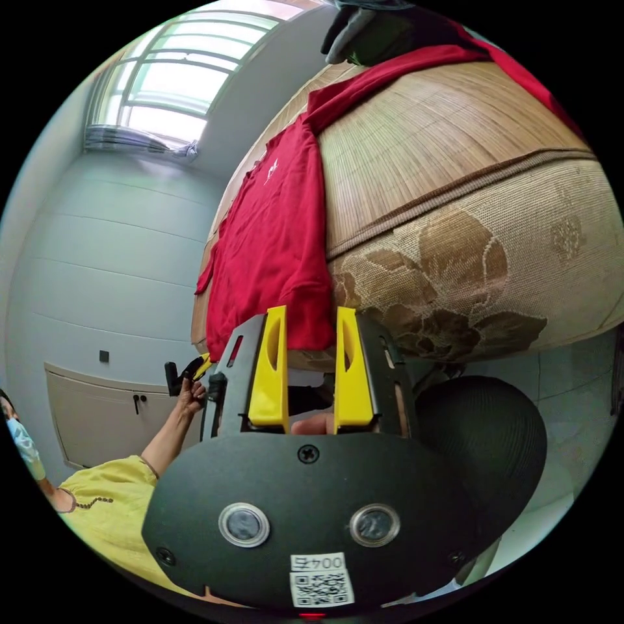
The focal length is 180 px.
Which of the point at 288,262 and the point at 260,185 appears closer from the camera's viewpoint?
the point at 288,262

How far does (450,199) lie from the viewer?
4.05 inches

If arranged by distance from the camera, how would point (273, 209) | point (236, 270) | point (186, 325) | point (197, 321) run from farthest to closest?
1. point (186, 325)
2. point (197, 321)
3. point (236, 270)
4. point (273, 209)

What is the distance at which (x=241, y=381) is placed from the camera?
0.233 feet

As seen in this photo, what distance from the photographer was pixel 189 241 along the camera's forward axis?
1823 millimetres

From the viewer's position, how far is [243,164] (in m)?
1.188

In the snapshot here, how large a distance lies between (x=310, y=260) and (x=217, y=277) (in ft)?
2.006

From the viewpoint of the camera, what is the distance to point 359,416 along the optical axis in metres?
0.061

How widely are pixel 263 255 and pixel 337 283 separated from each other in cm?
19.0

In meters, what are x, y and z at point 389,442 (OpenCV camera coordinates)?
(0.025, 0.040, 0.046)

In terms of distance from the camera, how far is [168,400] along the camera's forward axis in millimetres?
1393

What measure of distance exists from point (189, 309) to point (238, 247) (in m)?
1.692

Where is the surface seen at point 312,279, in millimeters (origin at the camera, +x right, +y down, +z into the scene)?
(1, -40, 193)

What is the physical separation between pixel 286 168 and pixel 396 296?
1.370ft

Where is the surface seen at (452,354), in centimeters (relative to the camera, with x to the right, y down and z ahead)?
(15.9, 4.3, 16.5)

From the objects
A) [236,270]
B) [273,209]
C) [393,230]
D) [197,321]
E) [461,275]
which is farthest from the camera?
[197,321]

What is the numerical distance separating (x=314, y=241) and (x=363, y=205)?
7.1 centimetres

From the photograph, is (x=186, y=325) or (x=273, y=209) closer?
(x=273, y=209)

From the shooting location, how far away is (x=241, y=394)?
6.7 cm

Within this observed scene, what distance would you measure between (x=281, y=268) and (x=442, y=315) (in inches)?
8.98

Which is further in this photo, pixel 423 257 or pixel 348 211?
pixel 348 211

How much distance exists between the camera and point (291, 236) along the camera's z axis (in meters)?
0.265

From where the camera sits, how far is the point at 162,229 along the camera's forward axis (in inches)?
62.50
